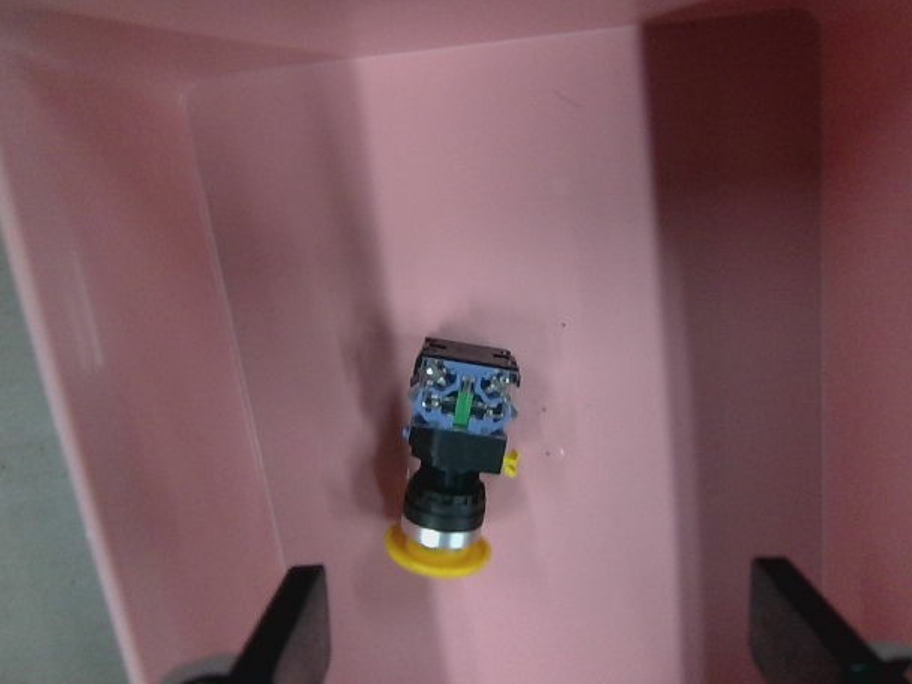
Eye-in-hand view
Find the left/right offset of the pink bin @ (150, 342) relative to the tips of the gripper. left: 10 cm
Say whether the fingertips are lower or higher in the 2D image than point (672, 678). higher
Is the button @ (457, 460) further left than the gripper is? yes
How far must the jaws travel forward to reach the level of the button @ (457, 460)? 7 cm
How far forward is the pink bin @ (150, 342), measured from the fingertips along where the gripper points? 4 cm
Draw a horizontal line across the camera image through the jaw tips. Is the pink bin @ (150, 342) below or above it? above
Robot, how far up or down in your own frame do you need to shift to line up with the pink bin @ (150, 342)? up: 5 cm
